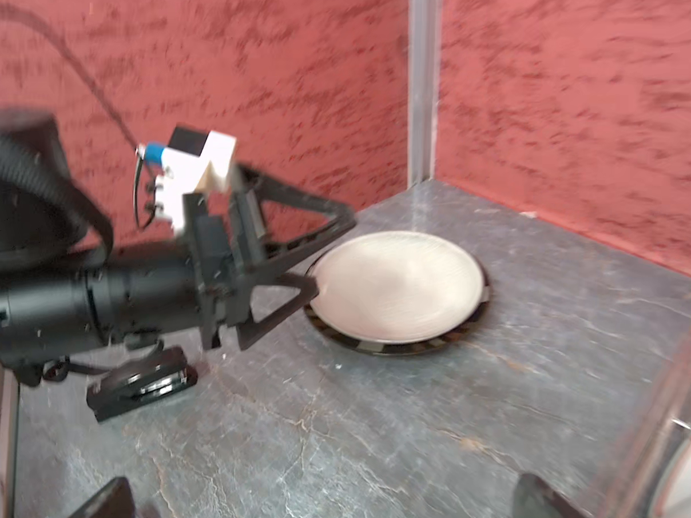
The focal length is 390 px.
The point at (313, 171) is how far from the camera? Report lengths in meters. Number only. 0.668
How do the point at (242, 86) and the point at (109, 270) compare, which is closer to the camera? point at (109, 270)
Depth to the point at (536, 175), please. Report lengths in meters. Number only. 0.624
